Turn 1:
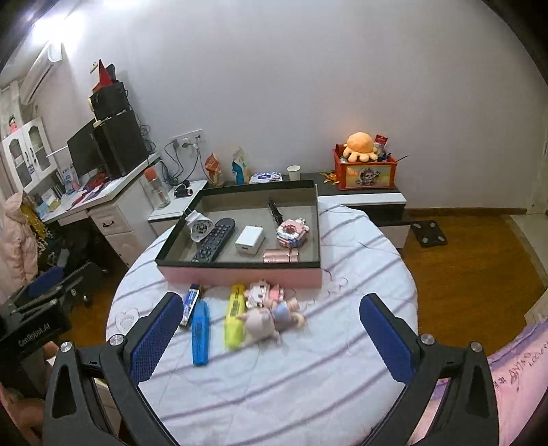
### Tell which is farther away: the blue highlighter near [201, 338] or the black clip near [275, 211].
the black clip

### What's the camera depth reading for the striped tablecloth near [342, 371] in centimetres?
20.5 cm

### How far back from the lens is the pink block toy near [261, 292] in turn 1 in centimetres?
29.5 cm

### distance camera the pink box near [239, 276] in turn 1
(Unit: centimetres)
31.3 cm

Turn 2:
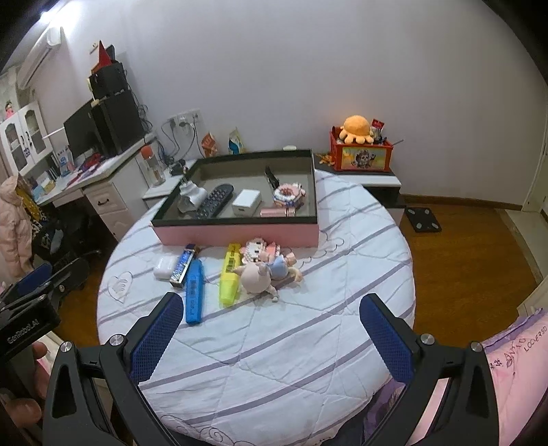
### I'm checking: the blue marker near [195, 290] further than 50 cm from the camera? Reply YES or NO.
NO

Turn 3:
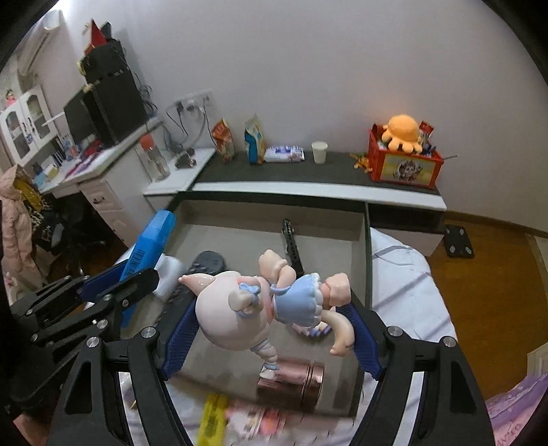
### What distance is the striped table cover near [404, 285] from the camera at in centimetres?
21.4 cm

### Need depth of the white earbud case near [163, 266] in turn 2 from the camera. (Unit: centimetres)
30.4 cm

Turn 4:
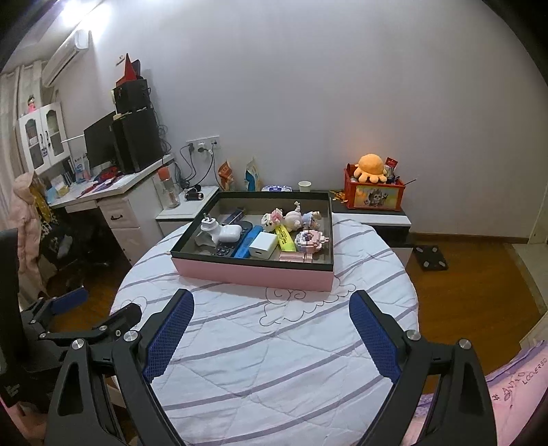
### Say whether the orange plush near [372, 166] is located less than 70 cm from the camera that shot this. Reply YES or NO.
NO

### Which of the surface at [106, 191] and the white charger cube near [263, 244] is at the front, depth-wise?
the white charger cube near [263, 244]

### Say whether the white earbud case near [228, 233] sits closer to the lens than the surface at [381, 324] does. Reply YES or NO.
NO

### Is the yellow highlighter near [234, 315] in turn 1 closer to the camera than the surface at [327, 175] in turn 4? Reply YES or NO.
YES

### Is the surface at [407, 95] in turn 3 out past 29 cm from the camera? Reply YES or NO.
YES

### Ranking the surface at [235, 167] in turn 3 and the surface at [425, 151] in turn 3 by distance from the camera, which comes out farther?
the surface at [235, 167] in turn 3

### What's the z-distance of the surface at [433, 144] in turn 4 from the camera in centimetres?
95.0 cm

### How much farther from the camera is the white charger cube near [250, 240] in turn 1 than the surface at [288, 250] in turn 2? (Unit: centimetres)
5.9 cm

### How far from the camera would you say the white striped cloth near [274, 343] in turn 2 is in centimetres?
21.9 cm

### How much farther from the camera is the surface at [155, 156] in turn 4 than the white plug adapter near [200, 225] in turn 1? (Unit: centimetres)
73.4 cm

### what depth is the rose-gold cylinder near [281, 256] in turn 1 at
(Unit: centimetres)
30.5 cm

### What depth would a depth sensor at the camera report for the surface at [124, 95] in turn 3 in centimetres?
70.9 cm

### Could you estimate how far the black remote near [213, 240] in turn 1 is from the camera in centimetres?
40.3 cm

